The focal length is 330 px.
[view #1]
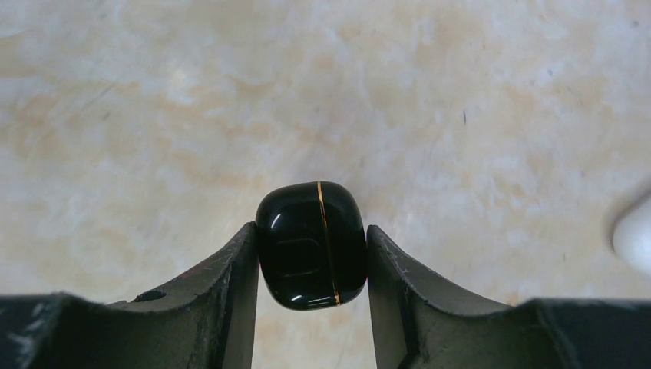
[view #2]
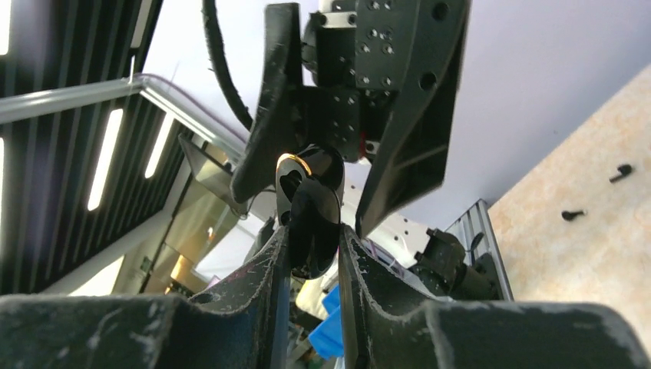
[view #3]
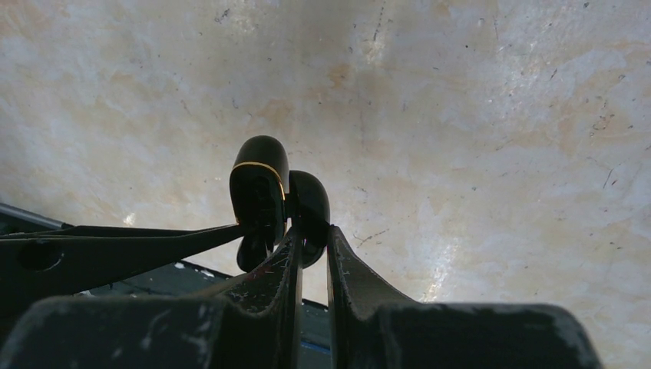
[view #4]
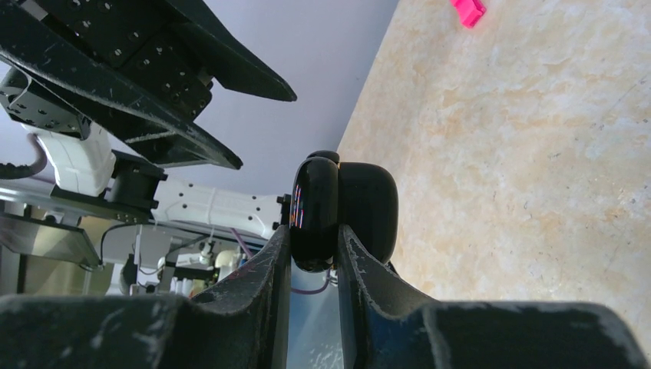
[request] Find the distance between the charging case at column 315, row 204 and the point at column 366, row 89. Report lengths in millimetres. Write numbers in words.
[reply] six hundred forty-eight millimetres
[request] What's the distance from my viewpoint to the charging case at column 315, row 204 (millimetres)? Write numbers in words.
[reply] one hundred forty-one millimetres
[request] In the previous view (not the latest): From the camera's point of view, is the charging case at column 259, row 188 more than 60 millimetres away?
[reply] yes
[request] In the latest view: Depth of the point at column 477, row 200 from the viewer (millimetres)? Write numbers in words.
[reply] three hundred seventy-one millimetres
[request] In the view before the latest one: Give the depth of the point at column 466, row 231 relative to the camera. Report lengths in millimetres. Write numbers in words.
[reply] two hundred nineteen millimetres
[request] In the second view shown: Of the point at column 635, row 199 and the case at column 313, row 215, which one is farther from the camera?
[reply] the point at column 635, row 199
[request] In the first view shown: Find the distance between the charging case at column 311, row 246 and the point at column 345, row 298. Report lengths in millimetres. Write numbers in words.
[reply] twenty-six millimetres
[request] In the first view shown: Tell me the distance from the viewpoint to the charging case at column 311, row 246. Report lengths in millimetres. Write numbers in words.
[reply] one hundred twenty-nine millimetres
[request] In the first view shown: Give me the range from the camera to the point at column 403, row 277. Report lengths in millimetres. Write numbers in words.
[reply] eighty-seven millimetres
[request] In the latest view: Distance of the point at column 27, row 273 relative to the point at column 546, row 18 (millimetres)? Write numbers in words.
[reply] five thousand one hundred forty millimetres
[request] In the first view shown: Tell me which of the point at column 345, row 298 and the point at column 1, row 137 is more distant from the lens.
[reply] the point at column 1, row 137
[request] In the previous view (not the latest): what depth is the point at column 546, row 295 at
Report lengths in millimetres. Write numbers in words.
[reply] two hundred twenty-nine millimetres
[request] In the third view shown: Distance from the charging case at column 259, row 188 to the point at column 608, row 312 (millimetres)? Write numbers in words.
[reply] two hundred fifty millimetres
